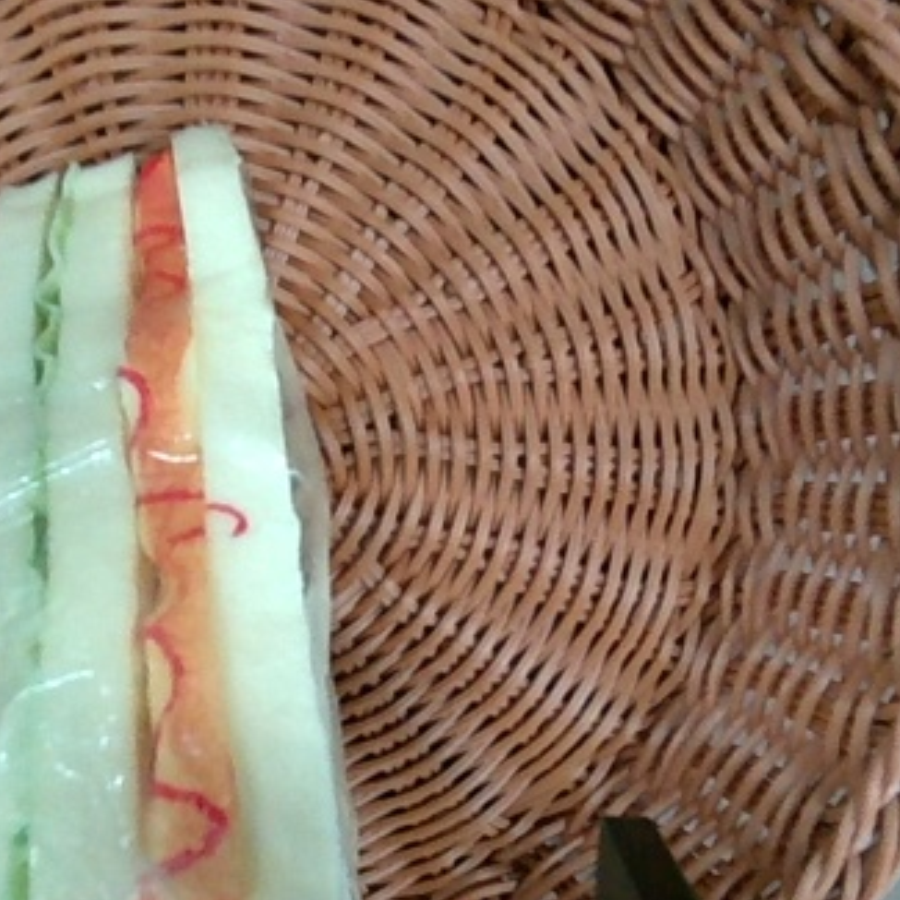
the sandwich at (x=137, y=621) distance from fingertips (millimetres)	45
